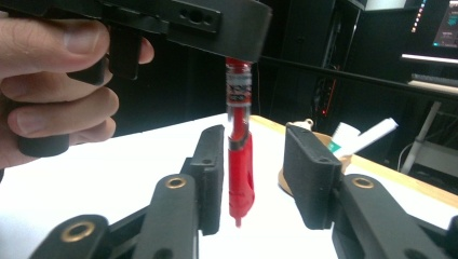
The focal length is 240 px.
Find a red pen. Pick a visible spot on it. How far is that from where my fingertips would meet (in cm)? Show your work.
Where the fingertips would meet: pixel (248, 143), depth ≈ 11.2 cm
Red pen: pixel (238, 67), depth ≈ 10.9 cm
Ahead = object depth − fingertip depth = 10.9 − 11.2 = -0.3 cm
Right of the fingertips ≈ -0.5 cm
Down from the fingertips ≈ -3.5 cm
Total distance = √(ahead² + right² + down²) = √((-0.3)² + (-0.5)² + (-3.5)²) = 3.5 cm
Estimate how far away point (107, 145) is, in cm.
39.1
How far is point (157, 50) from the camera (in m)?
1.129
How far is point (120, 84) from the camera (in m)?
1.069
